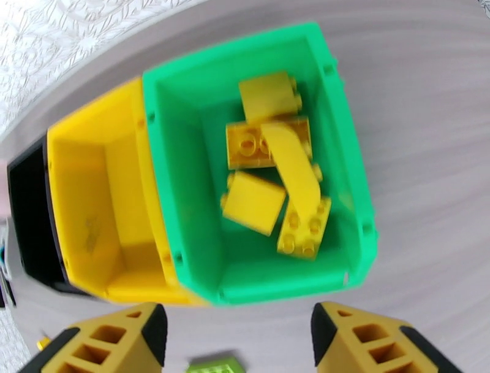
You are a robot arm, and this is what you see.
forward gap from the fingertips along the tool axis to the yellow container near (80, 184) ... 132 millimeters
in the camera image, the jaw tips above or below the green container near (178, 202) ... below
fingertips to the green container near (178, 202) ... 42 millimeters left, 6 millimeters up, 76 millimeters forward
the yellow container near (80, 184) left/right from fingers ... 158 millimeters left
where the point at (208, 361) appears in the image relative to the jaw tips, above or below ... below
